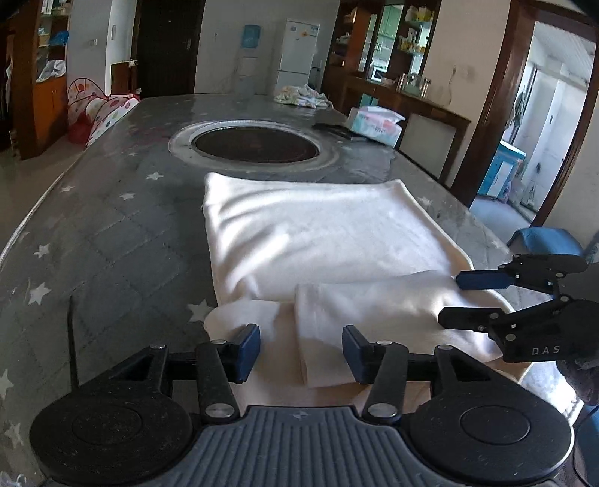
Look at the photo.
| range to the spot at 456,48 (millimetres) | 1561 |
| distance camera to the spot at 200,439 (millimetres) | 48 |
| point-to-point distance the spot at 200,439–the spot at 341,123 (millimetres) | 819 |
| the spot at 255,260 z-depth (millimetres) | 227 |
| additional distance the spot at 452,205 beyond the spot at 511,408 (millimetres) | 384 |
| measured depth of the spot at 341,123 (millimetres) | 725 |
